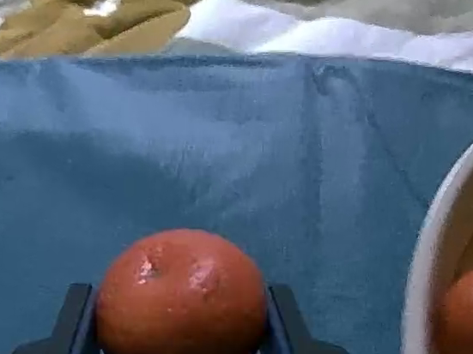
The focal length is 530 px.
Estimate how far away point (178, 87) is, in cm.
24.6
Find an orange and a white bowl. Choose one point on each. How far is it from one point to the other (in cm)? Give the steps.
Orange: pixel (181, 310), depth ≈ 9.4 cm
White bowl: pixel (418, 267), depth ≈ 14.4 cm
Gap across the image ≈ 7.2 cm
Depth gap = 14.4 - 9.4 = 5.0 cm
Total distance = sqrt(gap across the image^2 + depth gap^2) = sqrt(7.2^2 + 5.0^2) = 8.8 cm
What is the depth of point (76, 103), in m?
0.251
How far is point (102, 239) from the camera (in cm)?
20.7
